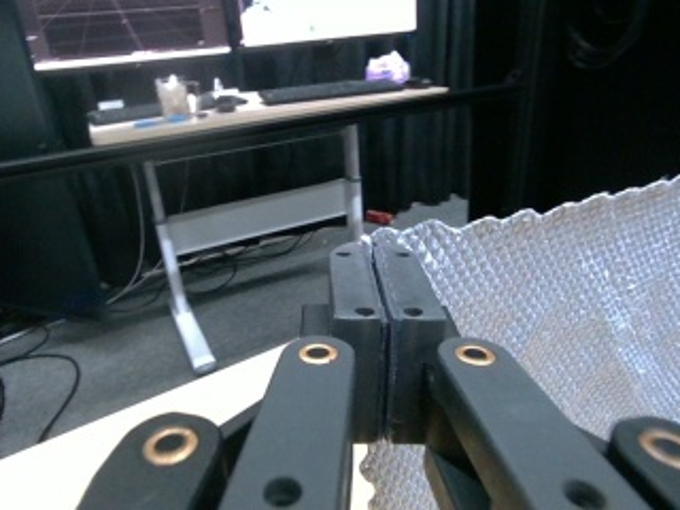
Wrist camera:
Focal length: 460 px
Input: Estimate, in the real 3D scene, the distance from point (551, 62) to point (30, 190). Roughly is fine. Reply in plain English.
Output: It comes to 1.4 metres.
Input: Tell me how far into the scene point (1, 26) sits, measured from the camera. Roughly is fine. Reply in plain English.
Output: The camera is 1.1 metres from point (1, 26).
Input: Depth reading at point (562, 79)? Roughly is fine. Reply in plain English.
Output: 1.2 metres from the camera.
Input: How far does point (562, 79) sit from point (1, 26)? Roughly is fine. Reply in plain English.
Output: ~1.4 metres
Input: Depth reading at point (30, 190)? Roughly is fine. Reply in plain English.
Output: Estimated at 1.3 metres.
